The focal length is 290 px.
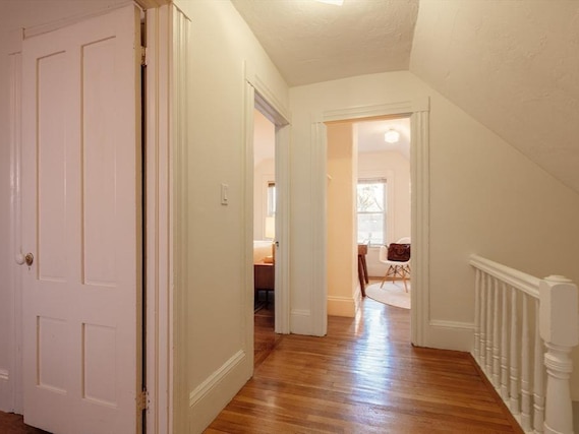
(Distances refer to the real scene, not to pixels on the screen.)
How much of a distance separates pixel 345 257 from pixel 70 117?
2758 millimetres

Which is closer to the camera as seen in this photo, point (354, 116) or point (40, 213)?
point (40, 213)

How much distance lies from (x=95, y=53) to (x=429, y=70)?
2261 mm

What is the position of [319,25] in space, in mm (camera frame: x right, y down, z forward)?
(205, -1316, 2018)

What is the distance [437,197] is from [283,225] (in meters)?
1.37

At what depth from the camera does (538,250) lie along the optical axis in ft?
7.46

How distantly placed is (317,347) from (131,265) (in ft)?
5.77

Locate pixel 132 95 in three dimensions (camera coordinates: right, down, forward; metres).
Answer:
(-0.69, -0.54, 1.31)

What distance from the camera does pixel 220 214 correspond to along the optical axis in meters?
1.68

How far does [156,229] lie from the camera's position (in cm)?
131

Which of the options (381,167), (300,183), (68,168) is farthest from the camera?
(381,167)

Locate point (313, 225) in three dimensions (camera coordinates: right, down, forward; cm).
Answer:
(23, 8, 278)

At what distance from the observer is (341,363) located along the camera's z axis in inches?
86.5

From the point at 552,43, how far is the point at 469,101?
3.19 feet

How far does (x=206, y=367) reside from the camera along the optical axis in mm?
1544

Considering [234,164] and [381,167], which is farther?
[381,167]

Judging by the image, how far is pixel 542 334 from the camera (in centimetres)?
121

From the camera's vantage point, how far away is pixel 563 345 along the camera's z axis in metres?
1.15

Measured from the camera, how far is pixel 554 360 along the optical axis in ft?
3.85

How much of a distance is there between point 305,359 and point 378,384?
579mm

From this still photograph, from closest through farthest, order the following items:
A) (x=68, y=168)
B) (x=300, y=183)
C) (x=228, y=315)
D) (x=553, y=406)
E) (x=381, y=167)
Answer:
1. (x=553, y=406)
2. (x=68, y=168)
3. (x=228, y=315)
4. (x=300, y=183)
5. (x=381, y=167)

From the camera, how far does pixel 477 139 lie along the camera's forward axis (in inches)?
93.9
